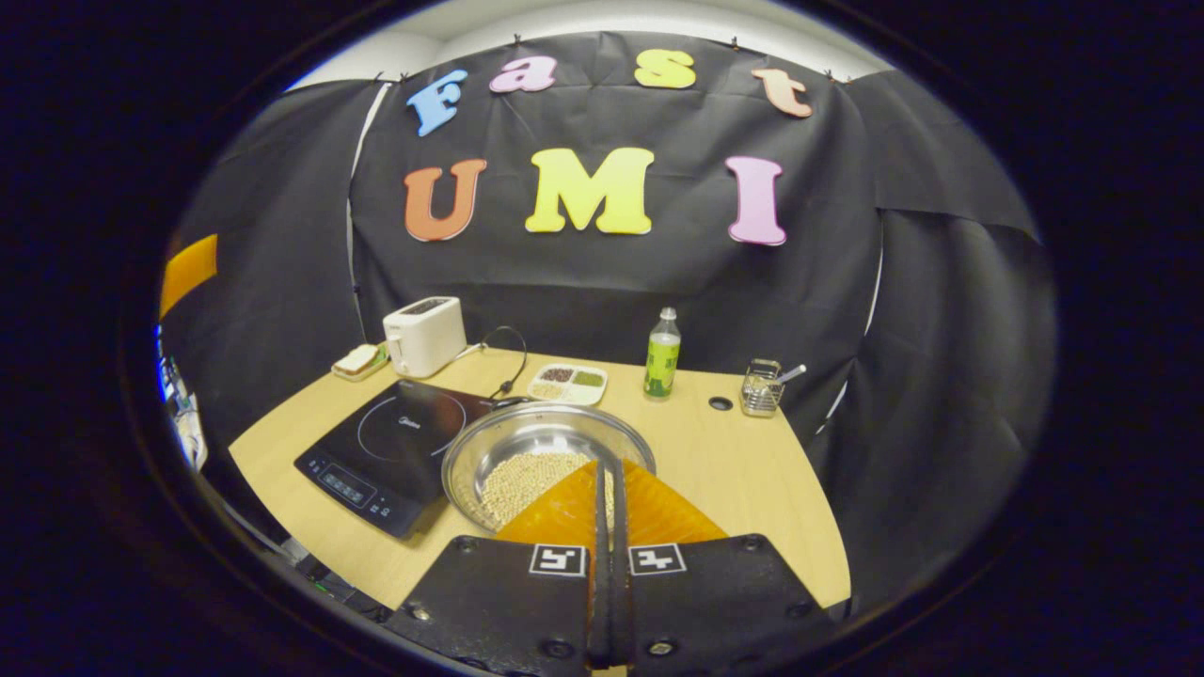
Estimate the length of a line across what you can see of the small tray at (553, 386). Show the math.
Physical size ≈ 16.0 cm
Opposite edges: (534, 378), (605, 388)
Apparent size = √((605 - 534)² + (388 - 378)²) = 72 px
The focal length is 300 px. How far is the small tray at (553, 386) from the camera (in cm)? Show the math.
Distance from the camera = focal length · physical size / apparent size = 300 · 16.0 / 72 = 66.7 cm
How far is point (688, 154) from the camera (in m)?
0.659
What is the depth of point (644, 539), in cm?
7.8
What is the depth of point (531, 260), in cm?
84.2
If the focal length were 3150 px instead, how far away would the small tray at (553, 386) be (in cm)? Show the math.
Distance from the camera = focal length · physical size / apparent size = 3150 · 16.0 / 72 = 700.0 cm
